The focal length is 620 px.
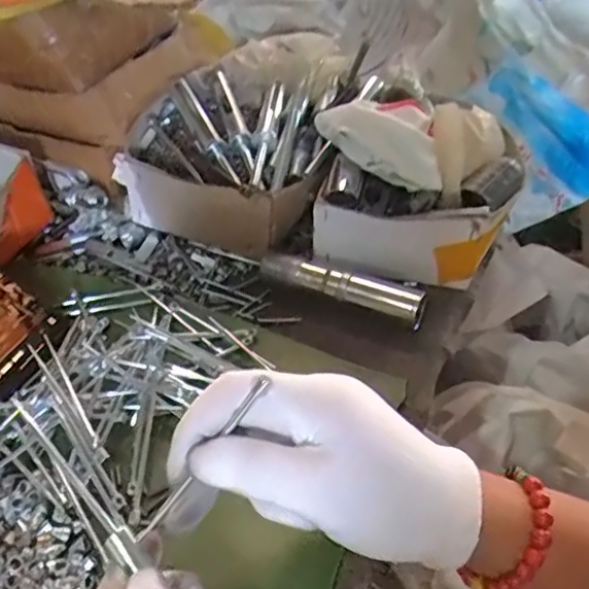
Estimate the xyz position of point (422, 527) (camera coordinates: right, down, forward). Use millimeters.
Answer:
(51, 93, 249)

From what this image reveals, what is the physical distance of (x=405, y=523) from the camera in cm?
24.8

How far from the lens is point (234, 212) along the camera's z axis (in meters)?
0.450

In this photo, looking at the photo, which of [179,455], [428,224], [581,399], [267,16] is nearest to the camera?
[179,455]

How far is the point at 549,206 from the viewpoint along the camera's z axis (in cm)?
82.3

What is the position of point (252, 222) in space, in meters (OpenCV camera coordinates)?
(-0.030, -0.052, 0.454)

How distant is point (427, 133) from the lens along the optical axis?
44.3 centimetres

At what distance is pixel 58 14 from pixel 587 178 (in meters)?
0.619

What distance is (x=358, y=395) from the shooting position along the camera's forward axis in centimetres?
26.0

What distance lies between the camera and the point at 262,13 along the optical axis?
46.36 inches

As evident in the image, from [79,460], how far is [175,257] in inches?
7.25

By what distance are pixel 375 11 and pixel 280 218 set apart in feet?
3.285

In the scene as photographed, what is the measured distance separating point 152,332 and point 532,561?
25.1cm

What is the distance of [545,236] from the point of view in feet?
3.460

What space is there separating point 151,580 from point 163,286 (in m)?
0.252

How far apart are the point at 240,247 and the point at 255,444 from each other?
0.243 metres

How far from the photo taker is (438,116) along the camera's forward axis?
1.412 feet

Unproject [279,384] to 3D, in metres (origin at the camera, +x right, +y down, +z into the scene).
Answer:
(-0.006, 0.037, 0.255)

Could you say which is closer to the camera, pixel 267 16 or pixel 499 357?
pixel 499 357

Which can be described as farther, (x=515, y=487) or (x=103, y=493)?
(x=103, y=493)

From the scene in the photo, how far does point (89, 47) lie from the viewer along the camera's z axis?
0.461 meters

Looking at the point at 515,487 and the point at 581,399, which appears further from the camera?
the point at 581,399

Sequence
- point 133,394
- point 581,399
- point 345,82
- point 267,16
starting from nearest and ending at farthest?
point 133,394 < point 345,82 < point 581,399 < point 267,16
